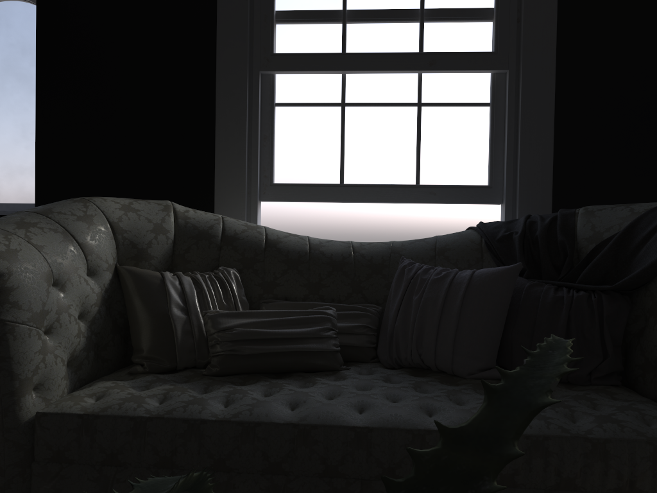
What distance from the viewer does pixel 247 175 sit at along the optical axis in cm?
319

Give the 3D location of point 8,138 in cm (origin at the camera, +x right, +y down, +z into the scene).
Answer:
(-212, -79, 377)

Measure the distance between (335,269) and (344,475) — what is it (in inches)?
44.1

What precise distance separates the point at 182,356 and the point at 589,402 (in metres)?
1.43

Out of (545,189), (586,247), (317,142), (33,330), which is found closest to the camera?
(33,330)

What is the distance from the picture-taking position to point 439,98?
3.18m

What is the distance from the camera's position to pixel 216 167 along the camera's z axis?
318 centimetres

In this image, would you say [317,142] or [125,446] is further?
[317,142]

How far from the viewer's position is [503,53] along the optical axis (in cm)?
308

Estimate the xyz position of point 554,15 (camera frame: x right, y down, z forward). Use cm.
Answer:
(120, -129, 302)

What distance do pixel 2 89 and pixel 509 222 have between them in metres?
3.34

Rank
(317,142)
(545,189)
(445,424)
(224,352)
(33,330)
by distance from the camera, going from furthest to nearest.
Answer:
(317,142), (545,189), (224,352), (33,330), (445,424)

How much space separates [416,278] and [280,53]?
5.26ft

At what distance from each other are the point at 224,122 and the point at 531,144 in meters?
1.68

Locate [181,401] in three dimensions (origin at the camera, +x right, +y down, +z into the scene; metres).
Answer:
(-0.46, 0.45, 1.77)

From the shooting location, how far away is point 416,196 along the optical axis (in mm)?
3180

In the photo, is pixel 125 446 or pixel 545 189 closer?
pixel 125 446

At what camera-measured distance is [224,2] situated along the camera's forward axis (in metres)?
3.16

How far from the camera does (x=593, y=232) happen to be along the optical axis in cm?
233

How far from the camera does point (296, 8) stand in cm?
318

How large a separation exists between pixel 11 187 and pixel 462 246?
299cm

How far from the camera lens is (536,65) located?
9.96 feet

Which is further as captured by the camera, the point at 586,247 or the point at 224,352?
the point at 586,247
